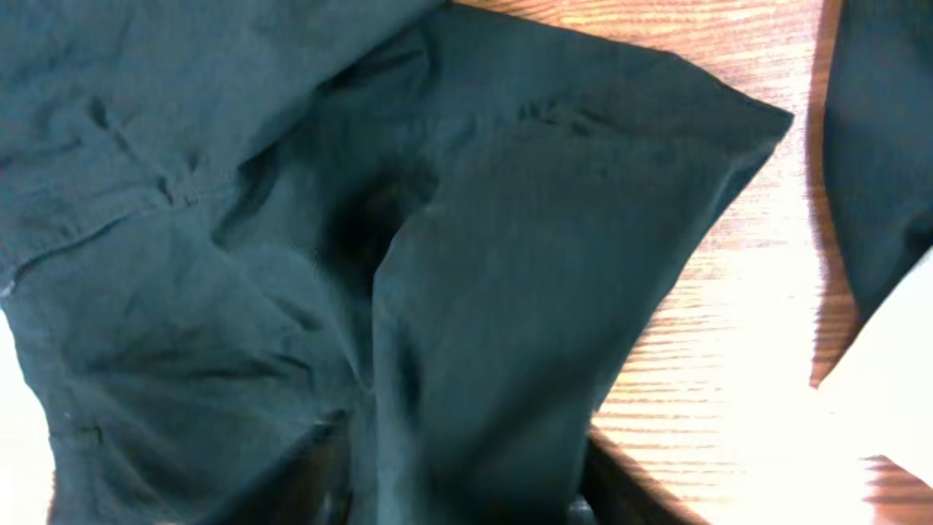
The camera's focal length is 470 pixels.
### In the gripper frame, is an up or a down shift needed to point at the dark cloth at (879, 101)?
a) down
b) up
b)

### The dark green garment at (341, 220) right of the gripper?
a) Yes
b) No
b)

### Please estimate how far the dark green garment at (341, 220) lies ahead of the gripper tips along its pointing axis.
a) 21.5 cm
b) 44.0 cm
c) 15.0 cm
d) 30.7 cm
c)

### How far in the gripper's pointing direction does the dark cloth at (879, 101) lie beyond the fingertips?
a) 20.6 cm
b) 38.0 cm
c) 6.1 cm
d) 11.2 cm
d)

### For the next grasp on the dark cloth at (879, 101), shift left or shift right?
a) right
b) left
a)

